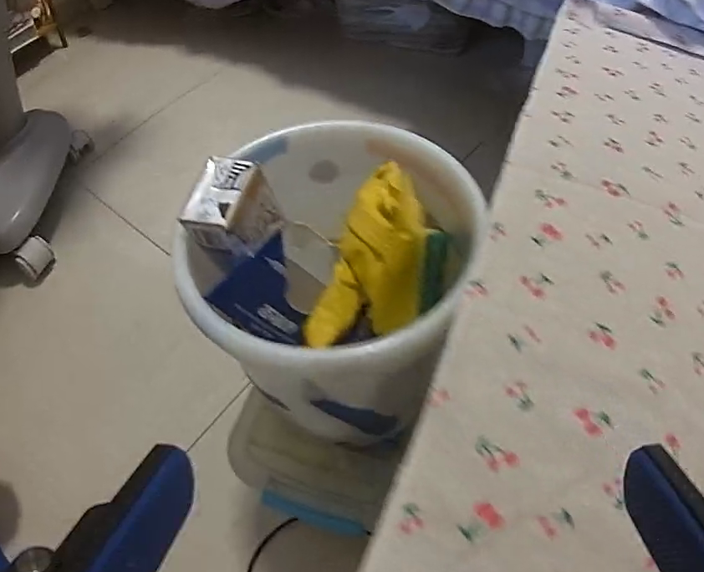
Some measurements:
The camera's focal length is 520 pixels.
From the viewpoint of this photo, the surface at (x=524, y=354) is 22.5 cm away.
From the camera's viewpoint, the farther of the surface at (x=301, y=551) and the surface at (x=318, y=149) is the surface at (x=301, y=551).
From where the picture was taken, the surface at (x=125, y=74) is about 108.5 cm away.
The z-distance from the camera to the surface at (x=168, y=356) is 60.8 cm.
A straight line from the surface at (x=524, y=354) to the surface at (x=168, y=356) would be 49.4 cm long.
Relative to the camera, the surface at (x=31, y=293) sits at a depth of 69.9 cm.
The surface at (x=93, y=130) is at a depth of 94.9 cm.
